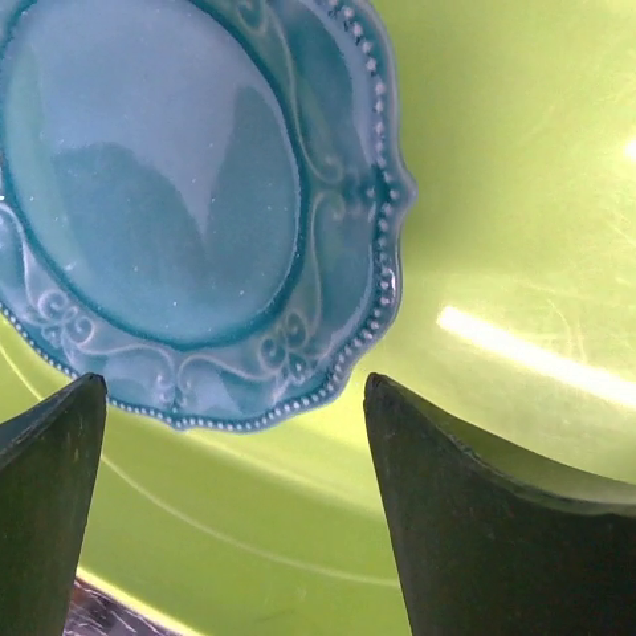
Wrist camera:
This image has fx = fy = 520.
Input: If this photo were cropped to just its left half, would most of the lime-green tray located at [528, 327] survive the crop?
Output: no
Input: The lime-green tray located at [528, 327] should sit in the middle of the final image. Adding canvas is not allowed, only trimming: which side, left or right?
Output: left
